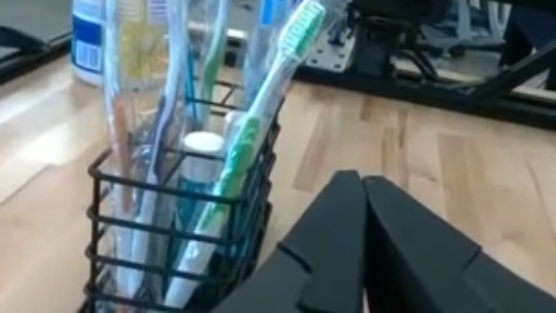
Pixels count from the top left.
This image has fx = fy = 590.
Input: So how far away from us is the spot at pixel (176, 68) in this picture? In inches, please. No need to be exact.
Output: 11 inches
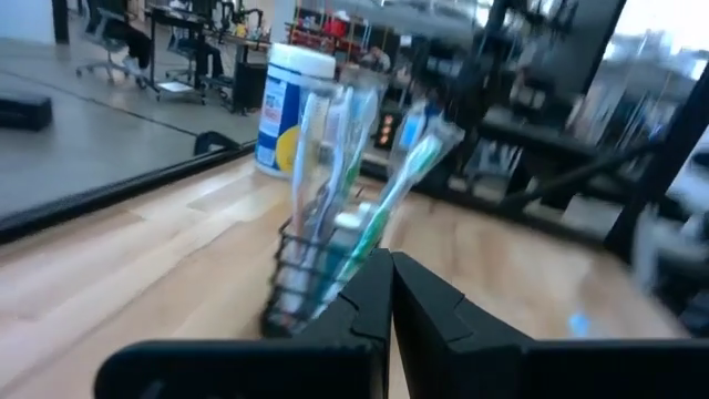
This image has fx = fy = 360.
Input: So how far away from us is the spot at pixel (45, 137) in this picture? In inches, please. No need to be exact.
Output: 85 inches
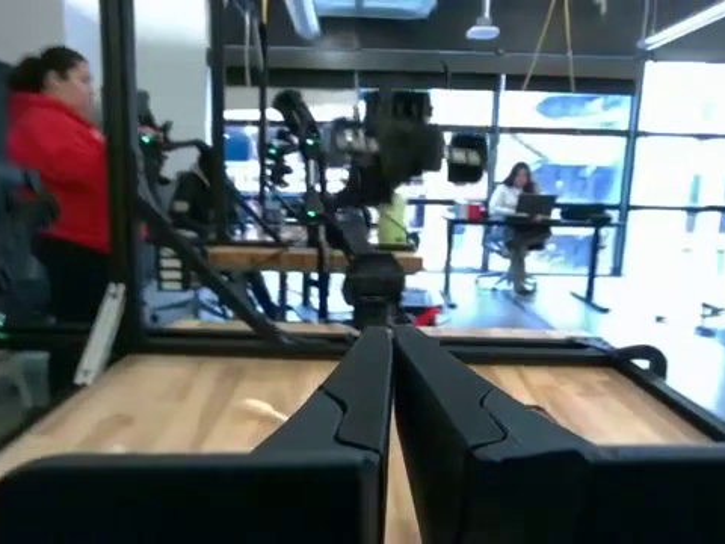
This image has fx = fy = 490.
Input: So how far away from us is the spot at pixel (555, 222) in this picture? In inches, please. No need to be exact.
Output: 158 inches
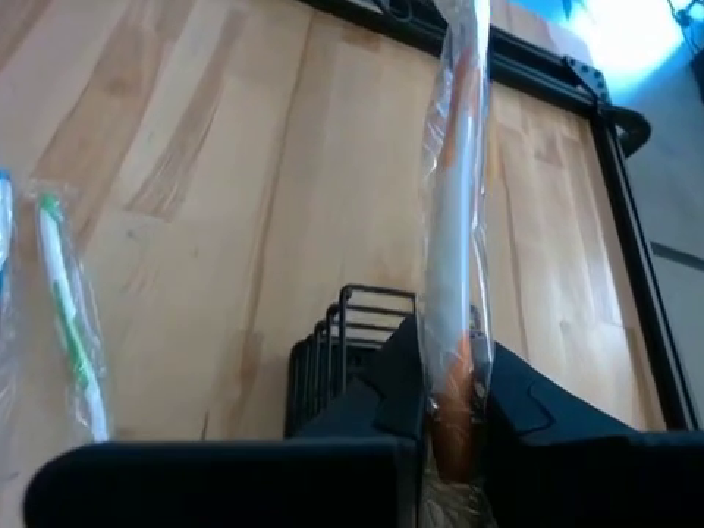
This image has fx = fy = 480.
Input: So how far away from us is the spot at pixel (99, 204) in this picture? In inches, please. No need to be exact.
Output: 12 inches
